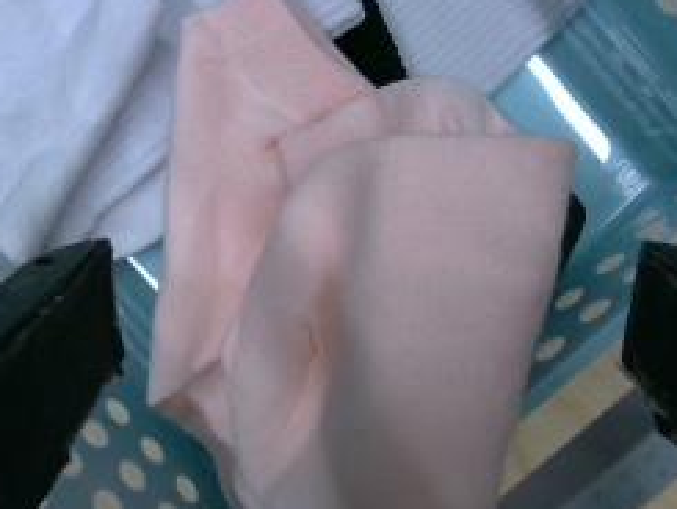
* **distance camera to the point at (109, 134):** 6.4 inches
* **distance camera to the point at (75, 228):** 6.6 inches
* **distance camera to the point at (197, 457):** 7.2 inches
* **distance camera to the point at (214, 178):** 5.9 inches
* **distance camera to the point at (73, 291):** 3.1 inches
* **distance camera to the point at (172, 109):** 5.9 inches
